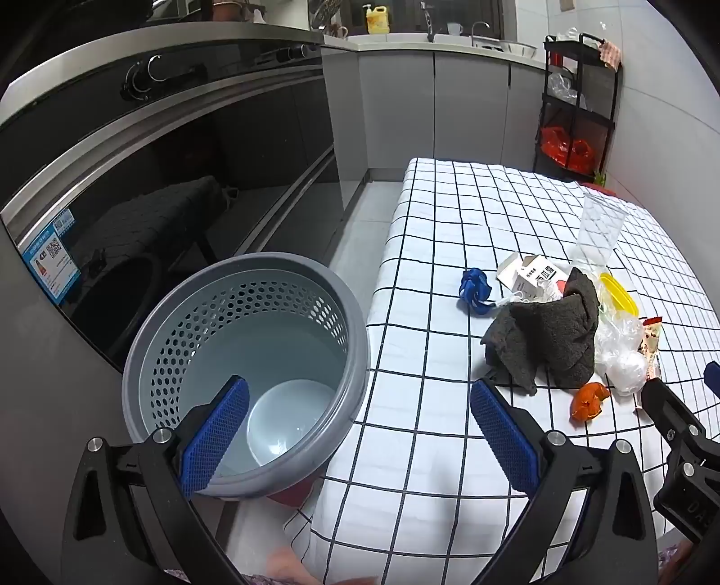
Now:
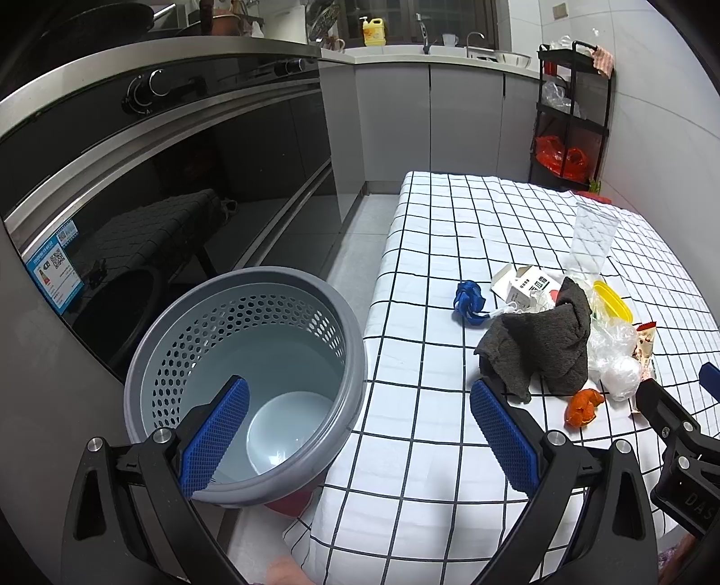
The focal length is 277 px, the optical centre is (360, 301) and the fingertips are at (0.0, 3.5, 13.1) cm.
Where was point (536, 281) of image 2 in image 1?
[542, 271]
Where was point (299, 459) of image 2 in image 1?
[300, 451]
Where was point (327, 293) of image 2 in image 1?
[330, 279]
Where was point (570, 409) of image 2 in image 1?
[576, 403]
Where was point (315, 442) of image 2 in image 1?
[317, 433]
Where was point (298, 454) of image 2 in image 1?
[299, 445]
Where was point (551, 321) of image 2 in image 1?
[559, 312]
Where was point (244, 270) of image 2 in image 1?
[245, 256]
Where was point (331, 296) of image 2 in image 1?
[334, 283]
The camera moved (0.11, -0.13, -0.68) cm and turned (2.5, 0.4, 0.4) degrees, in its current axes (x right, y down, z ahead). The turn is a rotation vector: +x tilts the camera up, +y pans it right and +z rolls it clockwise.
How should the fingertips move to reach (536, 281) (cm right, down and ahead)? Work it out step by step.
Match in image 1: (542, 271)
Lens distortion: too large to triangulate
Depth ≈ 25.7 cm
Right of the camera ≈ 19.2 cm
Down from the camera ≈ -2.1 cm
From the fingertips = (right, down, depth) - fingertips = (19.2, -2.1, 25.7) - (0.0, 3.5, 13.1) = (19.2, -5.6, 12.6) cm
Would closing now pinch that exact spot? no
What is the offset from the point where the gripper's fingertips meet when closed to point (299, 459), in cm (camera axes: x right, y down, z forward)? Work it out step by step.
Match in image 1: (300, 451)
Lens distortion: too large to triangulate
Depth ≈ 16.5 cm
Right of the camera ≈ -4.2 cm
Down from the camera ≈ 10.9 cm
From the fingertips = (right, down, depth) - fingertips = (-4.2, 10.9, 16.5) - (0.0, 3.5, 13.1) = (-4.2, 7.4, 3.4) cm
Would closing now pinch that exact spot? no
